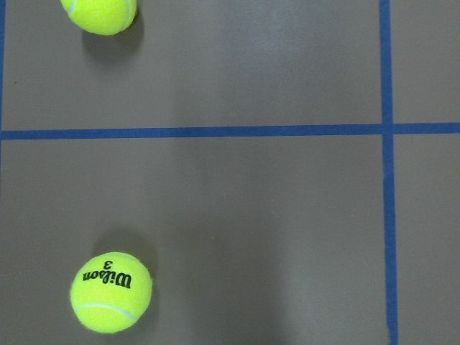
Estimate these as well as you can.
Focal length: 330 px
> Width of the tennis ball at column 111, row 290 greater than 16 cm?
no
